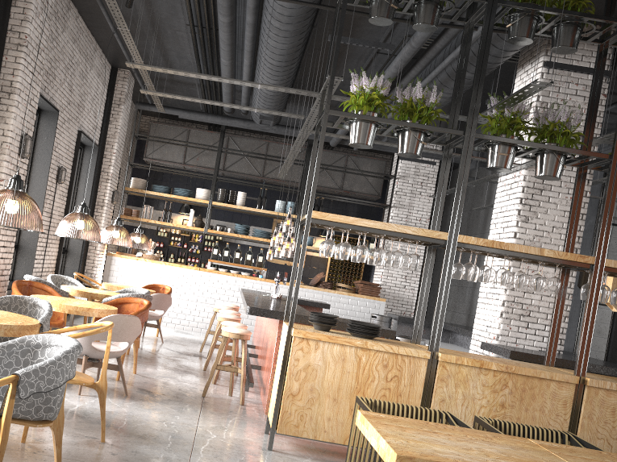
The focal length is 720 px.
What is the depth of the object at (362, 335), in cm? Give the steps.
Edges: (348, 332), (378, 334)
Actual size ≈ 26.7 cm
Size in the image = sqrt((378 - 348)^2 + (334 - 332)^2) = 30 px
Distance from the camera = focal length * actual size / size in the image = 720 * 26.7 / 30 = 640.8 cm
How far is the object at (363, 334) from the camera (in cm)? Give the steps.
Edges: (347, 332), (379, 335)
Actual size ≈ 27.6 cm
Size in the image = sqrt((379 - 347)^2 + (335 - 332)^2) = 32 px
Distance from the camera = focal length * actual size / size in the image = 720 * 27.6 / 32 = 621.0 cm
